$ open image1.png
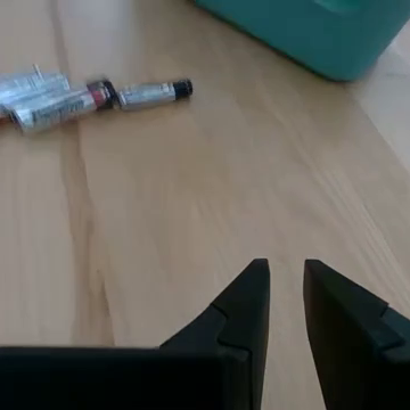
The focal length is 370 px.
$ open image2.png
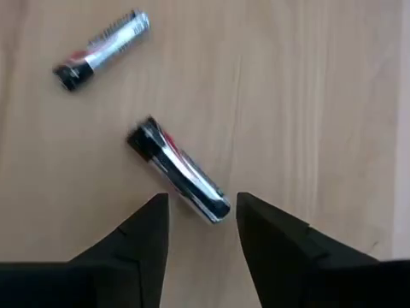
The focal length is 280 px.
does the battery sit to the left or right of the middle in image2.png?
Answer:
Left
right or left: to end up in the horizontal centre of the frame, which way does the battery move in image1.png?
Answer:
Right
